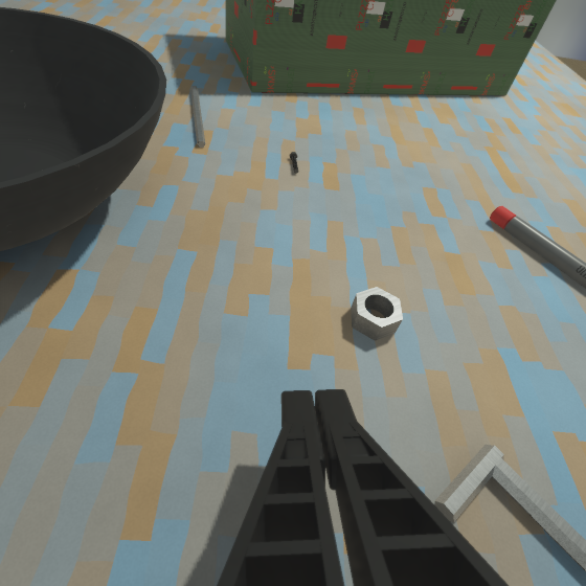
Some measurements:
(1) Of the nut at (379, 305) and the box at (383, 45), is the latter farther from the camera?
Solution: yes
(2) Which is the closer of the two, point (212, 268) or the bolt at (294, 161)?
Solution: point (212, 268)
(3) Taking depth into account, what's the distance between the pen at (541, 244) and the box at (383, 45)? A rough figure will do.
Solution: 21 cm
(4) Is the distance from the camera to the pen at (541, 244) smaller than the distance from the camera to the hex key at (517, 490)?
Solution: no
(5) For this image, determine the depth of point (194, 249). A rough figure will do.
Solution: 18 cm
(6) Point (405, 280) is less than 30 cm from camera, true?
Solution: yes
